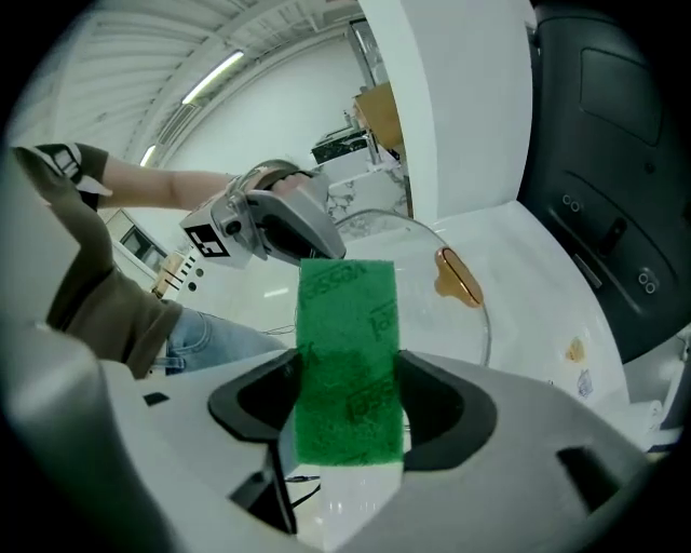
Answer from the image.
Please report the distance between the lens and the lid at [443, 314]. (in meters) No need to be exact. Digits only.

0.27

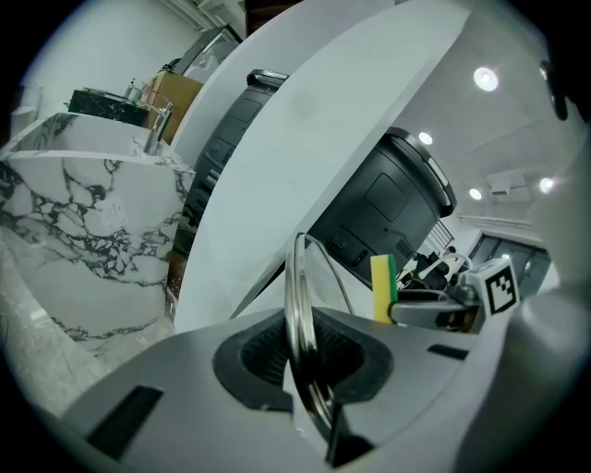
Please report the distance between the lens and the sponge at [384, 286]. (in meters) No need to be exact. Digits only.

0.16

